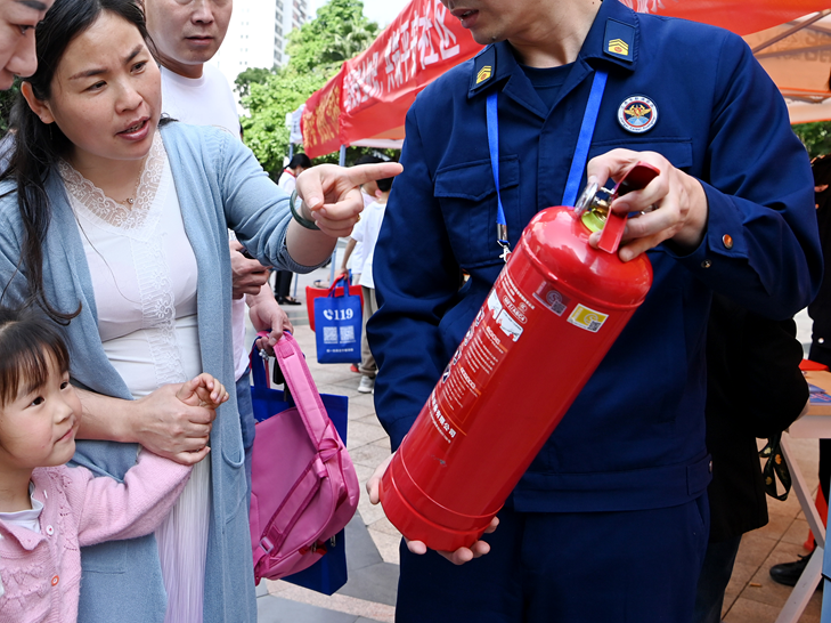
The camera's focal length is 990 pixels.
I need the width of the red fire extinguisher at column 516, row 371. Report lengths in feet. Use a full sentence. To fit around the red fire extinguisher at column 516, row 371, the fingers should spread 0.4 feet.
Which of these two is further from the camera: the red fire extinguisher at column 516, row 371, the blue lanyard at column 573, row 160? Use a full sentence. When the red fire extinguisher at column 516, row 371 and the blue lanyard at column 573, row 160 are compared by camera distance, the farther is the blue lanyard.
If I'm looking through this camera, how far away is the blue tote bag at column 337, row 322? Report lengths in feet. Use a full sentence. The camera is separated from the blue tote bag at column 337, row 322 by 11.6 feet.
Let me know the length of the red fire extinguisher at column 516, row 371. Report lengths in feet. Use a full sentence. Measured end to end, the red fire extinguisher at column 516, row 371 is approximately 1.3 feet.
